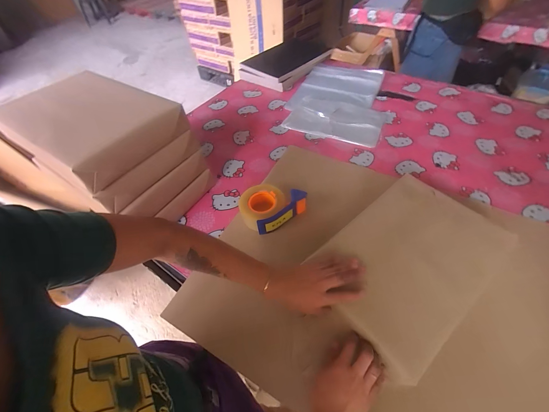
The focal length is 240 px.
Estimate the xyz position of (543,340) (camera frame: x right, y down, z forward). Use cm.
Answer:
(51.5, 25.8, 45.4)

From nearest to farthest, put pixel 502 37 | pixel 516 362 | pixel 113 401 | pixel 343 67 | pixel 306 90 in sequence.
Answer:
pixel 113 401
pixel 516 362
pixel 306 90
pixel 343 67
pixel 502 37

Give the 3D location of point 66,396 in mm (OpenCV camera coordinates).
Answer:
(-159, 146, 182)

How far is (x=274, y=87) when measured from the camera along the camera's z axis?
107.7 cm

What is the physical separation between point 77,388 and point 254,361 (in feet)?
1.026

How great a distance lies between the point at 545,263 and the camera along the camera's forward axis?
528 millimetres

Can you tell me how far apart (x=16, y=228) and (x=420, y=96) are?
1240 mm

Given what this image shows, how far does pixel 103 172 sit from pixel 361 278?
1.751ft

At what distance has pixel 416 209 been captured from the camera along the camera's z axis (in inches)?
21.03

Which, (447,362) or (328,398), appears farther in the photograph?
(447,362)

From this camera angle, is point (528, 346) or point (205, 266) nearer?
point (205, 266)

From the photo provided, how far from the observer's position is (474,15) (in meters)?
1.429

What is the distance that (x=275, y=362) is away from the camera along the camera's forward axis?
435 millimetres

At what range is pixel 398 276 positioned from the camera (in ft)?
1.644

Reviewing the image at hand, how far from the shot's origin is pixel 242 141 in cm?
86.6

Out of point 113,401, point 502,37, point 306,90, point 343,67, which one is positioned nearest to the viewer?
point 113,401

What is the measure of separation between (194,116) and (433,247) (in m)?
0.957

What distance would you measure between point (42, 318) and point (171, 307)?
36.0 cm

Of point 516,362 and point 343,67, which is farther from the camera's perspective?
point 343,67

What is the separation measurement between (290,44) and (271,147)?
0.584 metres

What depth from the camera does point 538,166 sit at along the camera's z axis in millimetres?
722

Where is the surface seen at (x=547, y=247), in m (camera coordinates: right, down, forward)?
(0.641, 0.097, 0.556)

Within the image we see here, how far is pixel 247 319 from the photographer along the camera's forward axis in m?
0.484
